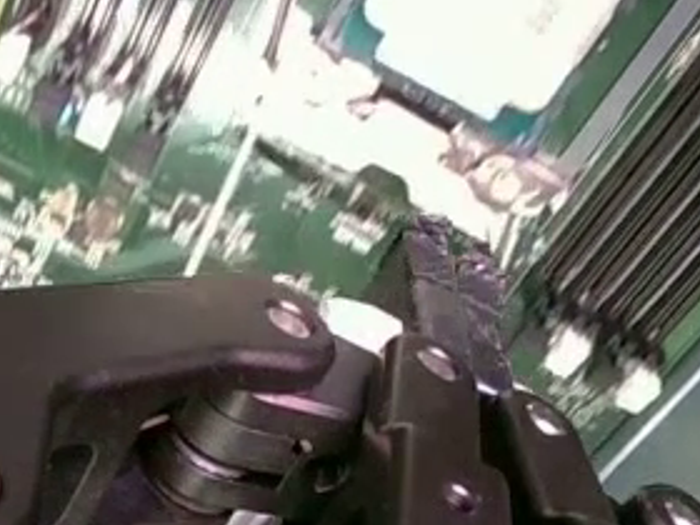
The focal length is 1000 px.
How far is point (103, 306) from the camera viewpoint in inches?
3.91

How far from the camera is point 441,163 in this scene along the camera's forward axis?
0.22m

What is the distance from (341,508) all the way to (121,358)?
0.03 metres

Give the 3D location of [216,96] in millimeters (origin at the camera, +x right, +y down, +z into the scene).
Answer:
(-29, -35, 218)

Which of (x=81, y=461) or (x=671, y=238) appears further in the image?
(x=671, y=238)

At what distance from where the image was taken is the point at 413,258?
157 millimetres

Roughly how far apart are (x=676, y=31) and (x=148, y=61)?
0.354ft

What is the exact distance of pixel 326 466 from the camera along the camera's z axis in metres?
0.11

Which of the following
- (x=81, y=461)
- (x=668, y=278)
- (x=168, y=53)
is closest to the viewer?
(x=81, y=461)

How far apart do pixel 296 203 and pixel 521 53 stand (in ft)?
0.20

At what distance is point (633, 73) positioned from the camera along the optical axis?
21.0 cm

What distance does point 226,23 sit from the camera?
209 millimetres

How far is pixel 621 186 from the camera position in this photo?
8.71 inches

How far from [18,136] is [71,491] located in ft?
0.48

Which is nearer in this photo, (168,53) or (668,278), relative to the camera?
(168,53)

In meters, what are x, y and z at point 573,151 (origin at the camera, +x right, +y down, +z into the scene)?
(0.048, -0.024, 0.219)

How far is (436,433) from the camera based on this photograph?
10.3cm

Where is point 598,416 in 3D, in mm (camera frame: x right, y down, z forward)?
(65, 40, 256)

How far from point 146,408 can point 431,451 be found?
0.095 feet

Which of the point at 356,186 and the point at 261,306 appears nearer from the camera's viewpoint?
the point at 261,306

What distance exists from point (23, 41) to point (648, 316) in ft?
0.49

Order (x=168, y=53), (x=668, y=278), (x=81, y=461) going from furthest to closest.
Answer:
(x=668, y=278)
(x=168, y=53)
(x=81, y=461)

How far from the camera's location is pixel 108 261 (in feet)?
0.79
